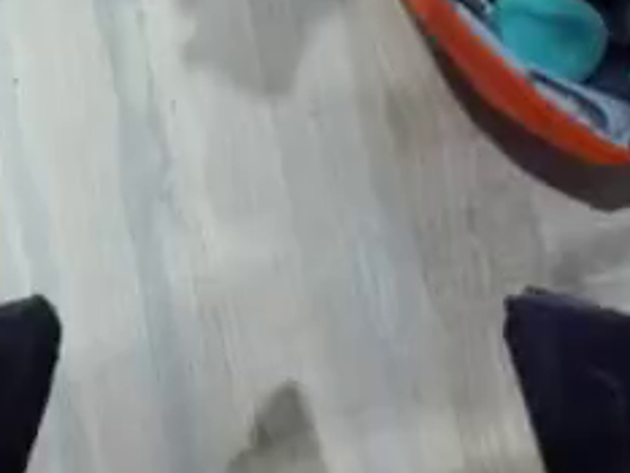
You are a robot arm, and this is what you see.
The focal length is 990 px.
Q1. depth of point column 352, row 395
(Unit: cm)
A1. 37.9 centimetres.

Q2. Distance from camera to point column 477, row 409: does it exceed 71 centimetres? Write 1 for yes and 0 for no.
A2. 0

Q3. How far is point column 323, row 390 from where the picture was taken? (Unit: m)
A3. 0.382 metres.

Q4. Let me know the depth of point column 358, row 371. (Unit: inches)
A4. 15.0 inches.

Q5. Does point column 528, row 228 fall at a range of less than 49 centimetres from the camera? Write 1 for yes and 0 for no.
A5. 1

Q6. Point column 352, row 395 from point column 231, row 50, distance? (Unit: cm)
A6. 15.0 centimetres.

